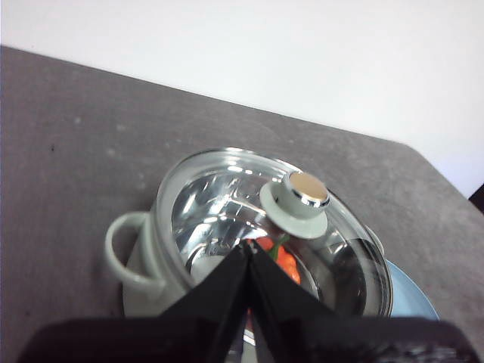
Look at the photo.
To bring the tool in line with the lid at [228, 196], nudge it left.
Along the gripper's pointing direction, the lid lies ahead of the fingertips by 10.4 in.
